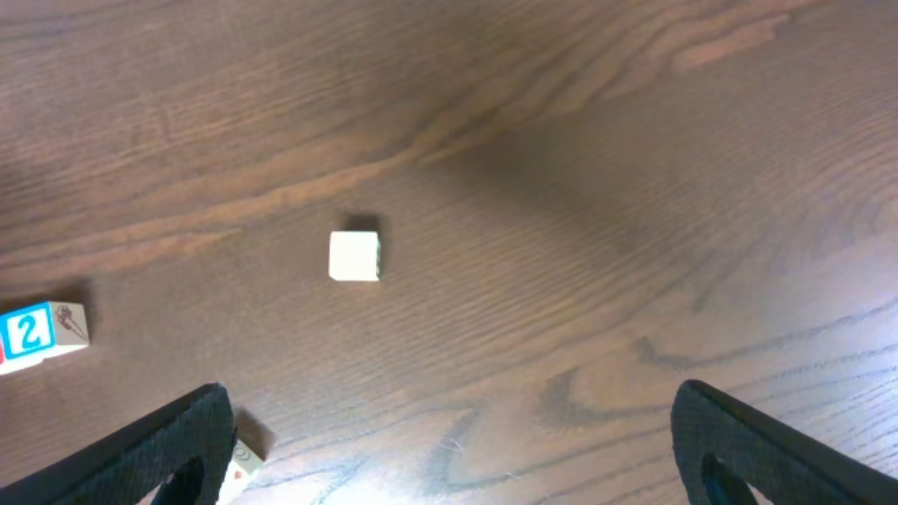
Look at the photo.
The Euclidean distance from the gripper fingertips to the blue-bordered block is 0.318 m.
